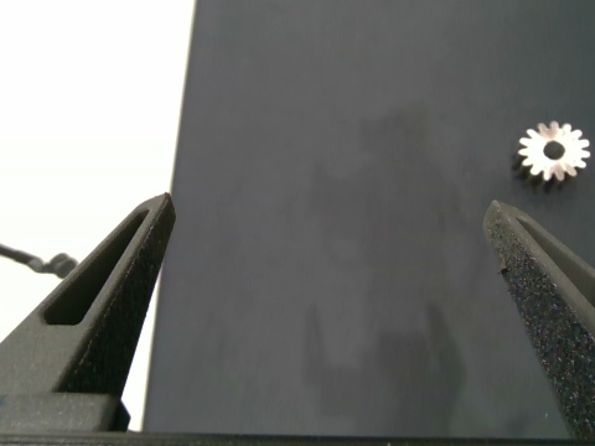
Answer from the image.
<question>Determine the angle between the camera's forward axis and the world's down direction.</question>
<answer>19 degrees</answer>
